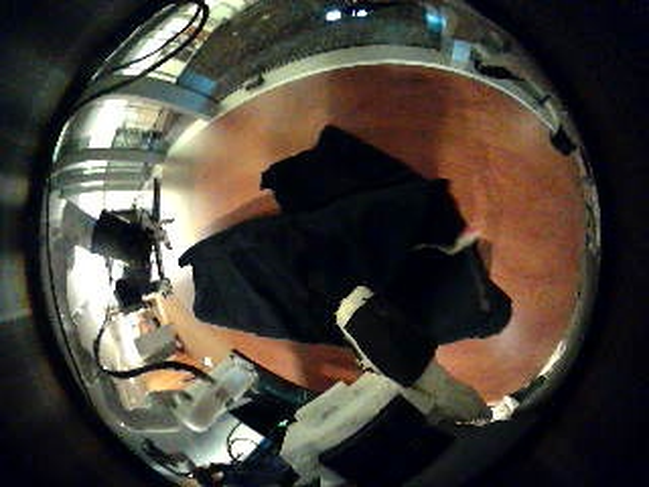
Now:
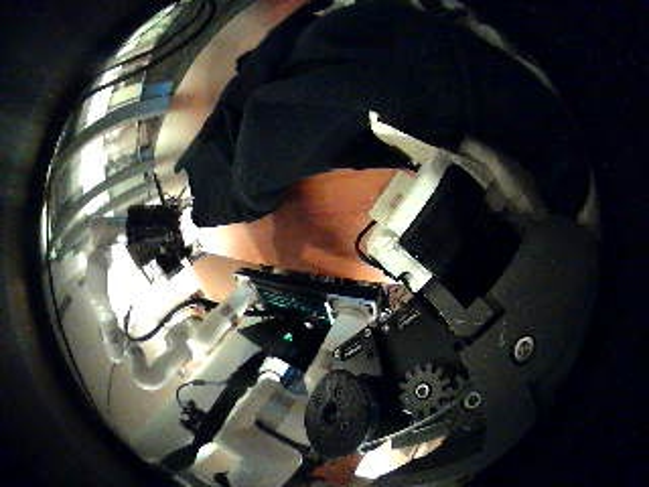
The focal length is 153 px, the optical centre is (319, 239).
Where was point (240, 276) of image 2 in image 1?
[237, 358]
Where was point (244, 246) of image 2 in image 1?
[281, 365]
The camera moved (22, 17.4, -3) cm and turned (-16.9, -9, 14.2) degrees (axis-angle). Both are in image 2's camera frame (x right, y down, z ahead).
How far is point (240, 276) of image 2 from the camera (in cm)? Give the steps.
Same point in image 1: (237, 358)
Lens distortion: too large to triangulate
Estimated depth: about 59.3 cm
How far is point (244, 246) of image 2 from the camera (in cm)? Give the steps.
Same point in image 1: (281, 365)
Lens distortion: too large to triangulate
Estimated depth: about 37.4 cm
